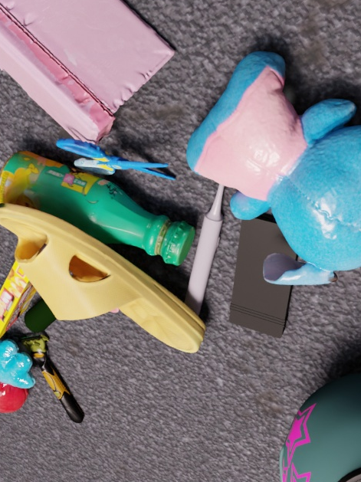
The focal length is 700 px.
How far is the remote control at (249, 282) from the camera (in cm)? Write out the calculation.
Edges: (271, 221), (257, 331)
Physical size parallel to the image plane ≈ 11.1 cm
Apparent size = √((271 - 257)² + (331 - 221)²) = 111 px
Depth = focal length × physical size / apparent size = 700 × 11.1 / 111 = 70.0 cm
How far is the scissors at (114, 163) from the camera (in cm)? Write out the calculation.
Edges: (65, 150), (174, 176)
Physical size parallel to the image plane ≈ 11.2 cm
Apparent size = √((174 - 65)² + (176 - 150)²) = 112 px
Depth = focal length × physical size / apparent size = 700 × 11.2 / 112 = 70.0 cm
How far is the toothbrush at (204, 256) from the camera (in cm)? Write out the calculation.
Edges: (221, 185), (192, 309)
Physical size parallel to the image plane ≈ 12.9 cm
Apparent size = √((221 - 192)² + (309 - 185)²) = 127 px
Depth = focal length × physical size / apparent size = 700 × 12.9 / 127 = 71.1 cm
